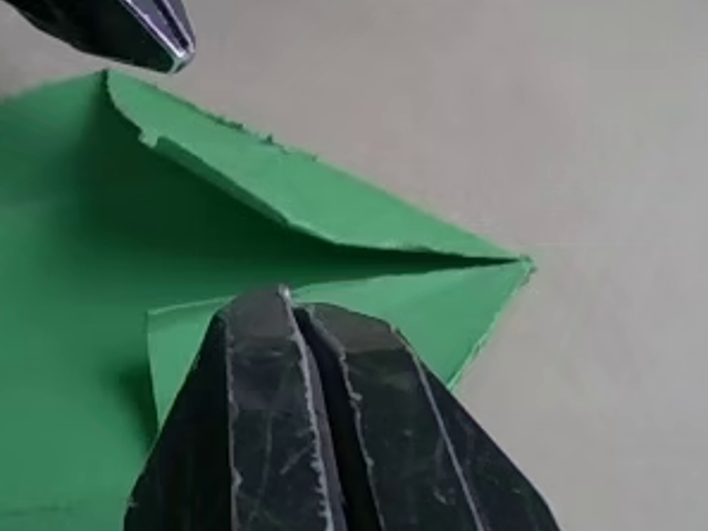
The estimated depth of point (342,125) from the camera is 19.5 cm.
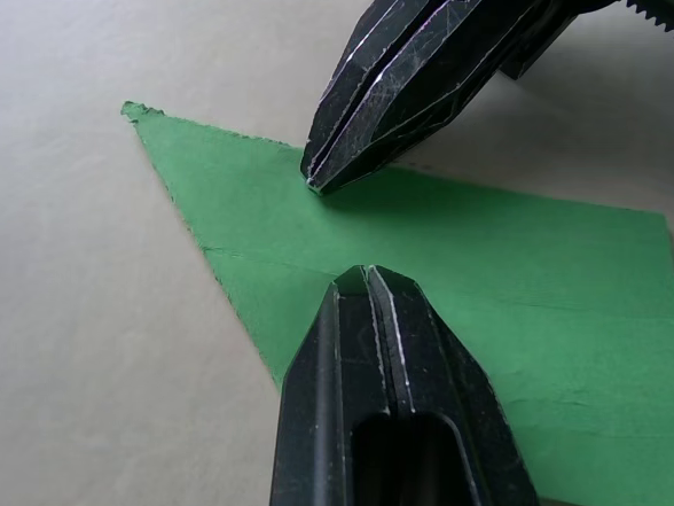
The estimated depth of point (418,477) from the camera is 5.9 cm.
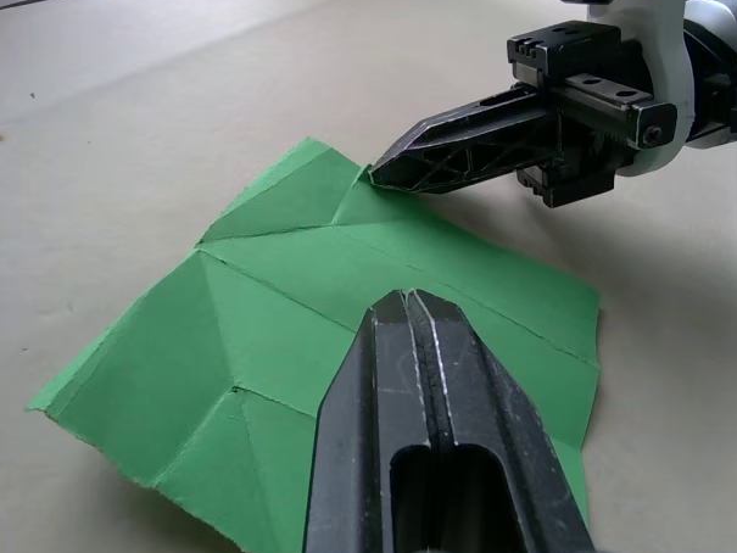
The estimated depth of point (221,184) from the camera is 17.6 cm.
